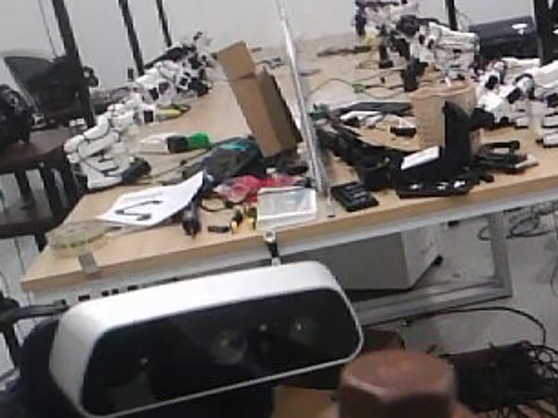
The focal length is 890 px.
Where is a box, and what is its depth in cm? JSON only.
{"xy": [263, 106], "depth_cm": 217.2}
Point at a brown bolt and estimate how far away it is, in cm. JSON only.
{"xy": [398, 417], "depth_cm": 9.7}
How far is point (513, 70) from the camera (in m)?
2.060
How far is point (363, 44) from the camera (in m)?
3.911
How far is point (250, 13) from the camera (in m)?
4.104
